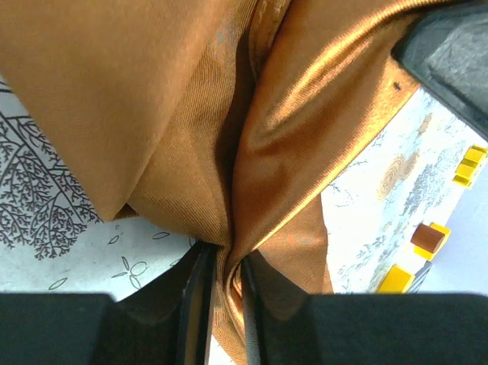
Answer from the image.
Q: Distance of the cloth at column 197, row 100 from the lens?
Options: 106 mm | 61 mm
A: 106 mm
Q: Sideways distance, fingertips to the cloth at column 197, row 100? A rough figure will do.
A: Left by 7 mm.
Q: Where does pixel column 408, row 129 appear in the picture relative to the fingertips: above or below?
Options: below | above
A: above
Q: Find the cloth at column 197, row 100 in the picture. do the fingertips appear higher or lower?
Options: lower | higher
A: lower
